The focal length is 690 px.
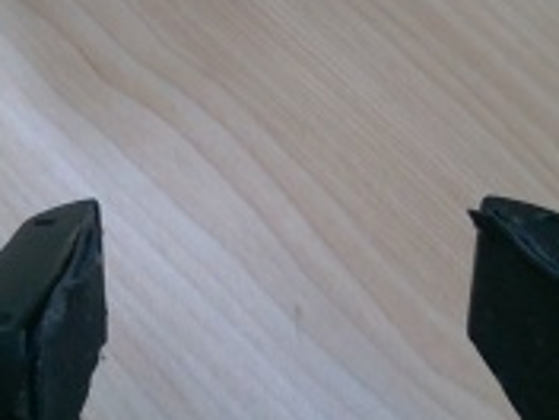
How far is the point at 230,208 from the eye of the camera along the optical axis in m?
0.208

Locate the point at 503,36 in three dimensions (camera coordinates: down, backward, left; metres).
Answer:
(-0.074, -0.298, -0.094)

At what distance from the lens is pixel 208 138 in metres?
0.219

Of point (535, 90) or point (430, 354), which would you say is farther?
point (535, 90)

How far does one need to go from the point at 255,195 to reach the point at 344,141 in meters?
0.042

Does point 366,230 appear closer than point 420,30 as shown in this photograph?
Yes

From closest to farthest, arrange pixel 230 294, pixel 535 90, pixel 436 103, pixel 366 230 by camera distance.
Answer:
pixel 230 294
pixel 366 230
pixel 436 103
pixel 535 90

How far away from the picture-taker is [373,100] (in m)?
0.252

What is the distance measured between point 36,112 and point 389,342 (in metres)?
0.124

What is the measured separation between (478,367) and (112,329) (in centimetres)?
10.6

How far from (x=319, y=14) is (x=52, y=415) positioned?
221 millimetres

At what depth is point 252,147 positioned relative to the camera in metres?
0.223

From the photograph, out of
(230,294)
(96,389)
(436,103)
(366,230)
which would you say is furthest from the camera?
(436,103)

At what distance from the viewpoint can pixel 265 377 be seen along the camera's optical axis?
183 millimetres

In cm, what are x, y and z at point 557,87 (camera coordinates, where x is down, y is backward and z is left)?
(-5.0, -29.1, -11.4)

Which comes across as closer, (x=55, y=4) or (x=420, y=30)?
(x=55, y=4)

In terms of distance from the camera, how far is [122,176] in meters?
0.201

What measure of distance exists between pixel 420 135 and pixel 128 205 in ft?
0.363

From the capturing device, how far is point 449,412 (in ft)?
0.644

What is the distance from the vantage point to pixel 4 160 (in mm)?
191

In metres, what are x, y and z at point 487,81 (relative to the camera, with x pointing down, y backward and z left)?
(-0.051, -0.278, -0.082)

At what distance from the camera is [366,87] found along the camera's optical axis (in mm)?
255

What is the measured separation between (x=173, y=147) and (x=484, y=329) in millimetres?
133
